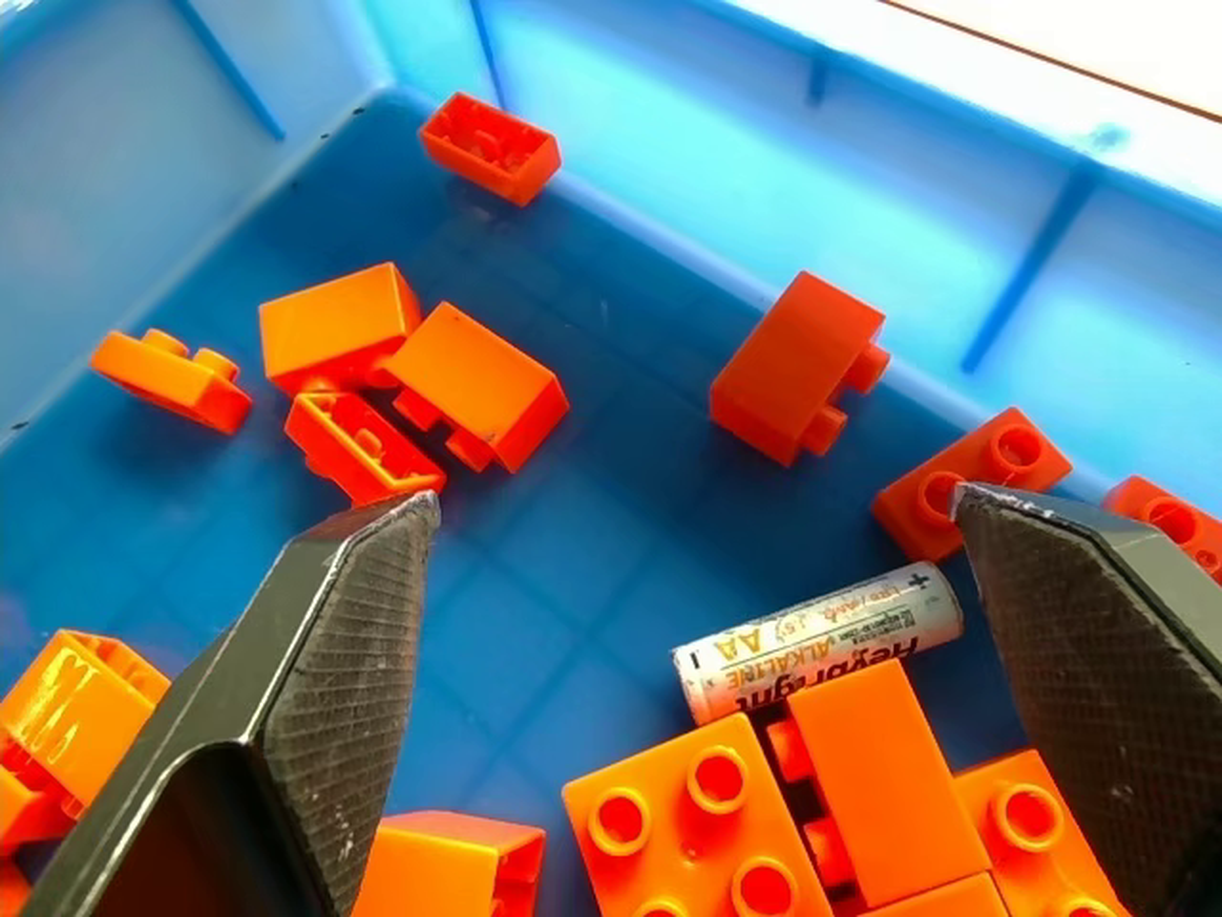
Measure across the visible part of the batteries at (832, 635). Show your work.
Actual size ≈ 4.8 cm
Edge pixels: (683, 687), (952, 595)
Size in pixels = sqrt((952 - 683)^2 + (687 - 595)^2) = 284 px
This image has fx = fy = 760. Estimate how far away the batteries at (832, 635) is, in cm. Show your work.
Distance = focal length * actual size / size in pixels = 760 * 4.8 / 284 = 12.8 cm
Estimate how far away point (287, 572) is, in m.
0.070
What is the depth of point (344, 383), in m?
0.161
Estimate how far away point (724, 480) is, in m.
0.148
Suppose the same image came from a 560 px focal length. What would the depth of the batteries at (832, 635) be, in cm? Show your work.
Distance = focal length * actual size / size in pixels = 560 * 4.8 / 284 = 9.5 cm
